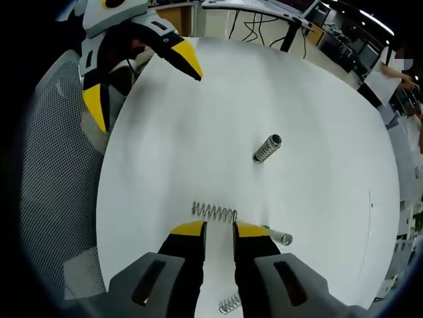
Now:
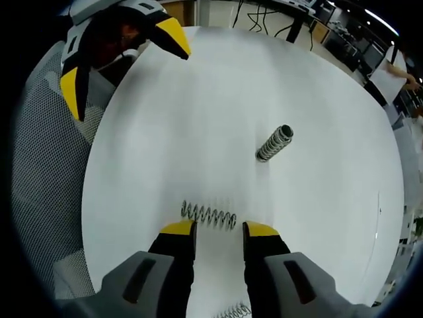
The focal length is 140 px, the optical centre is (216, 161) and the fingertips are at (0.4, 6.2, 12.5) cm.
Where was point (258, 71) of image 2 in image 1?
[253, 83]
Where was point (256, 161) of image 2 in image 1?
[253, 162]
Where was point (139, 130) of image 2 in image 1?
[149, 139]
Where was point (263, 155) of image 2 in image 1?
[258, 157]
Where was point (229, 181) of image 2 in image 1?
[229, 181]
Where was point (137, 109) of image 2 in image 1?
[147, 120]
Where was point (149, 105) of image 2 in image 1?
[159, 117]
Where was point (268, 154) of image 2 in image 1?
[263, 157]
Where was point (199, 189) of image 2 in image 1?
[201, 190]
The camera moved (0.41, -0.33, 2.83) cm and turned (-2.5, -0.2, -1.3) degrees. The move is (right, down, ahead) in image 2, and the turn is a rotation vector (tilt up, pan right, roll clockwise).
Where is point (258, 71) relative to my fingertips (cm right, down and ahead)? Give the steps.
In image 1: (253, 83)
Lens distortion: too large to triangulate
Estimated depth ≈ 19.5 cm
Right of the camera ≈ 7.1 cm
Down from the camera ≈ -15.4 cm
Offset = (right, down, depth) - fingertips = (7.1, -15.4, 19.5) - (0.4, 6.2, 12.5) = (6.7, -21.6, 7.0) cm
Between the fingers? no
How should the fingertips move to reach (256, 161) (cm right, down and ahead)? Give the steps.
In image 1: (253, 162)
Lens distortion: small
Without the rotation = (253, 162) rotated by (2.5, 0.2, 1.3) degrees = (254, 157)
Parallax in y = 157 - 161 = -4 px, too small to triangulate
Estimated depth ≈ 14.8 cm
Right of the camera ≈ 4.4 cm
Down from the camera ≈ -0.1 cm
Offset = (right, down, depth) - fingertips = (4.4, -0.1, 14.8) - (0.4, 6.2, 12.5) = (4.0, -6.3, 2.3) cm
Between the fingers? no
